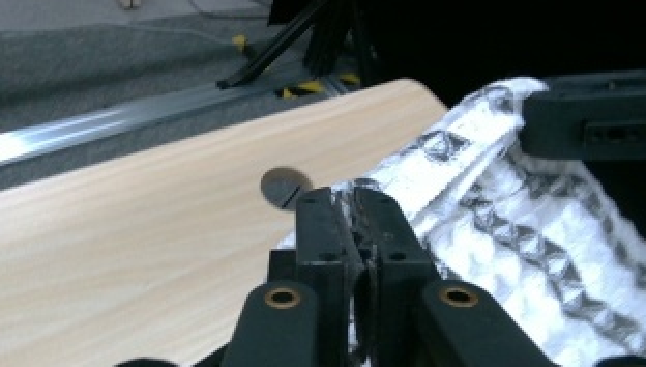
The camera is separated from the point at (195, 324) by 30.0 cm.
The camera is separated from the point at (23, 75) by 115.8 cm.
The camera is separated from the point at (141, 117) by 118.4 cm.
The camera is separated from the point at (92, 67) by 124.8 cm.
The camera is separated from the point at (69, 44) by 127.1 cm.
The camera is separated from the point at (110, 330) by 28.2 cm.
